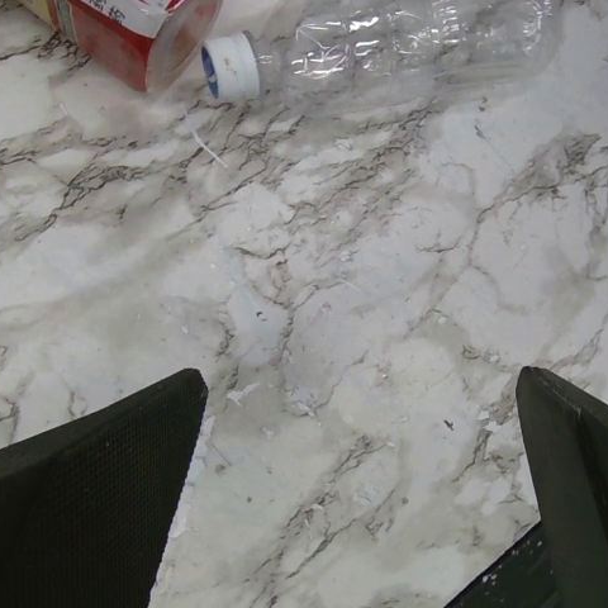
- Someone faces the lens and wants the bottle seen at (379,53). Starting from the white cap seen at (229,63), which way should they reach, their left or right?
- Left
- Which side of the white cap seen at (229,63) is the inner side, facing the bottle seen at (379,53), in the image, right or left?
- Right
